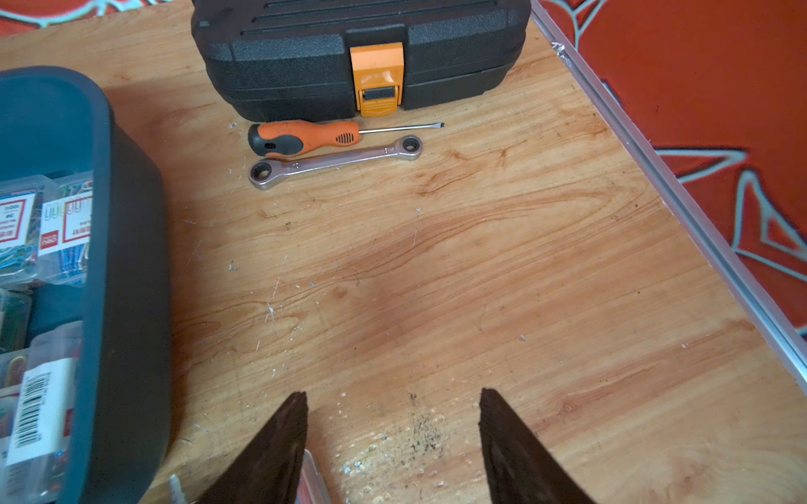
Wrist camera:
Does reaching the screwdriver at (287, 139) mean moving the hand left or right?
From what I can see, left.
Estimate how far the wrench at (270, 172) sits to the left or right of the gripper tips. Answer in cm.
I'd say 10.0 cm to the left.
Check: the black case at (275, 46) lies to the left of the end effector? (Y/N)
Y
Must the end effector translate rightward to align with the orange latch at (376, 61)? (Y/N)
N
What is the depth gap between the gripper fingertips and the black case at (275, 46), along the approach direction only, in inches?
About 6.2 in.
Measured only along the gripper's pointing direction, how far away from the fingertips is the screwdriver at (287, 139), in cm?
That'd be 16.3 cm.
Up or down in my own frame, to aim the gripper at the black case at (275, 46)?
Move up.
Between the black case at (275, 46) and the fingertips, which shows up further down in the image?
In the image, the fingertips appear further down.
